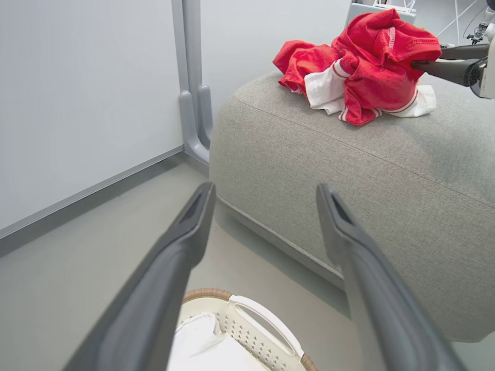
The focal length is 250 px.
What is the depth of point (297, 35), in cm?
97.3
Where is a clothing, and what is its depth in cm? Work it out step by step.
Position in the image: (355, 78)
Edge pixels: (351, 21), (367, 121)
Size in pixels = √((367 - 351)² + (121 - 21)²) = 101 px
Physical size ≈ 13.8 cm
Depth = focal length × physical size / size in pixels = 250 × 13.8 / 101 = 34.2 cm
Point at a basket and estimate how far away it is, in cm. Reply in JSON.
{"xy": [282, 357], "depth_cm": 34.6}
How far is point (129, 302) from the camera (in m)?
0.06
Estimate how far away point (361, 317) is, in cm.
7.1
